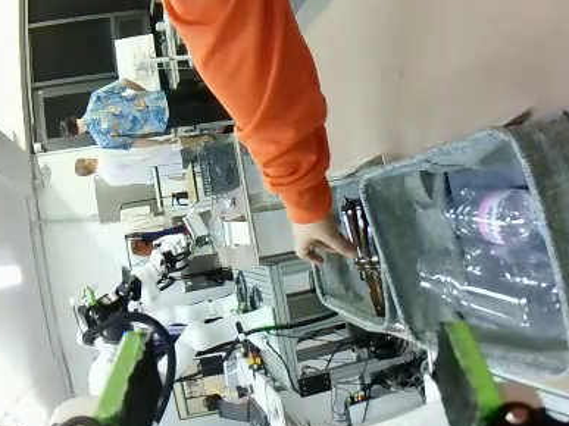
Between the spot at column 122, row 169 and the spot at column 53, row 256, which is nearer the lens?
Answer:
The spot at column 122, row 169
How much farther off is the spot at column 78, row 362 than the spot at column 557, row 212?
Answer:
~561.0 centimetres
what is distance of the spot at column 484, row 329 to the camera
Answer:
~58.9 centimetres
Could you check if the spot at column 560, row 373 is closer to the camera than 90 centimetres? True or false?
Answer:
True
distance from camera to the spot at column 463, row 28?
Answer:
~55.5 centimetres
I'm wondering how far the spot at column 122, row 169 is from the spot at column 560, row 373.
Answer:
~520.6 centimetres
